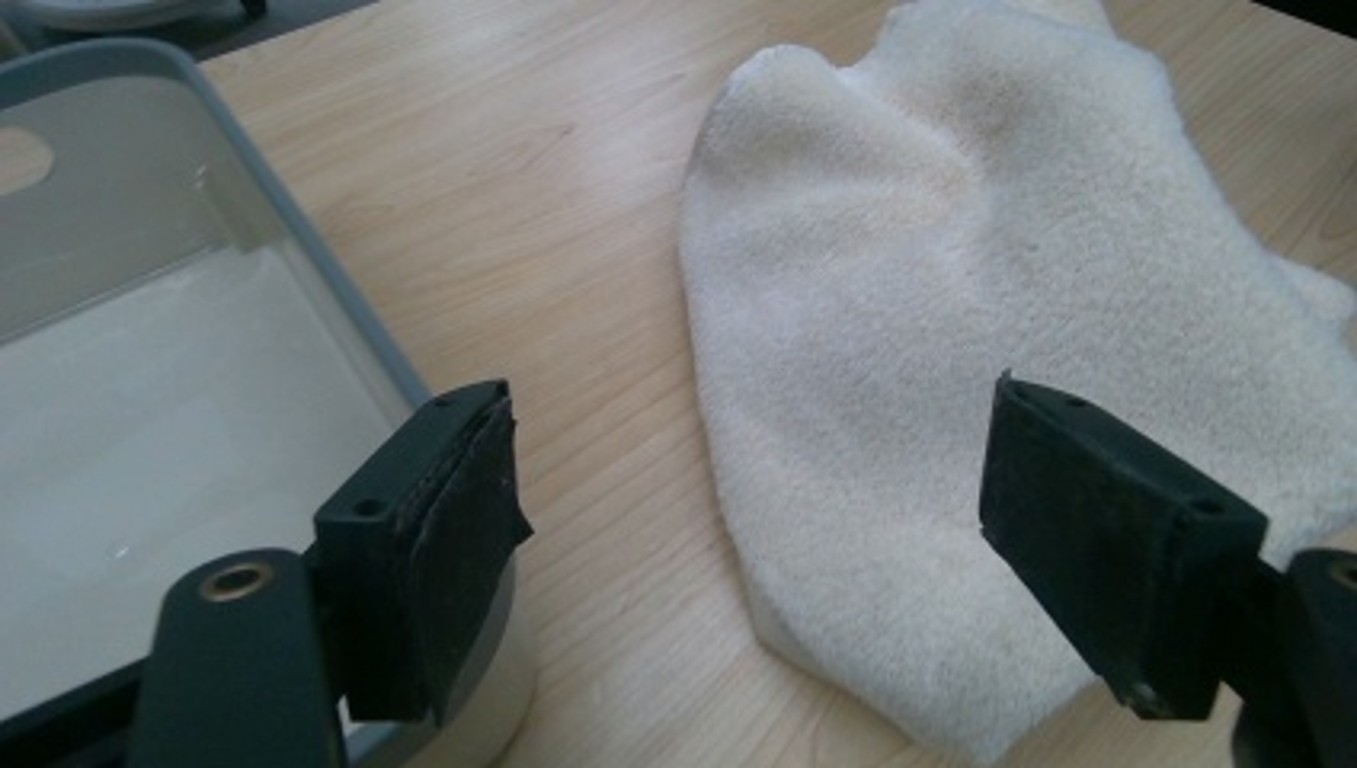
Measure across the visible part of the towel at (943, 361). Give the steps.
Physical size: about 14.6 cm
Edge pixels: (725, 508), (1212, 182)
Size in the image = sqrt((1212 - 725)^2 + (508 - 182)^2) = 586 px
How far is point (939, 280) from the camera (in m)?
0.188
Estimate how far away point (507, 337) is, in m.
0.273
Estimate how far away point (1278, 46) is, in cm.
38.2
